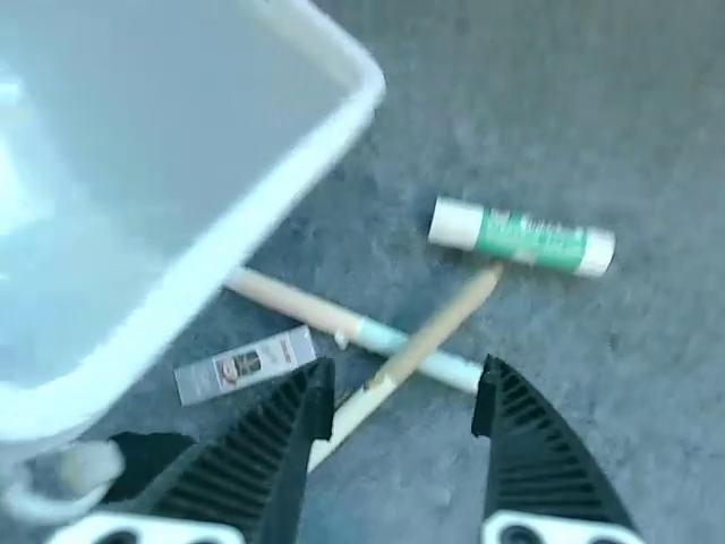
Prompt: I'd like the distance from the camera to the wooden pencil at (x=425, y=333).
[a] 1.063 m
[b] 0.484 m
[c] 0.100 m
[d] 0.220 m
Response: d

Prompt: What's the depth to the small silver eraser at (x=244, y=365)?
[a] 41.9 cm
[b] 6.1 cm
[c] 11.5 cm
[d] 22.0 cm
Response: d

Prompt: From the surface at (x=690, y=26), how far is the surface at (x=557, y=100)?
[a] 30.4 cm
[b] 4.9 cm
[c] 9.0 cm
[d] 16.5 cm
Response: c

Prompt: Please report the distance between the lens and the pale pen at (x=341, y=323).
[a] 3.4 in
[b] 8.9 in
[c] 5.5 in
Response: b

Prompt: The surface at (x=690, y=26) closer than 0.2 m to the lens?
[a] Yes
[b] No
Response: b

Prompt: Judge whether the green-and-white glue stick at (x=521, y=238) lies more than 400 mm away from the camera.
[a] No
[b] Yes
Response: a

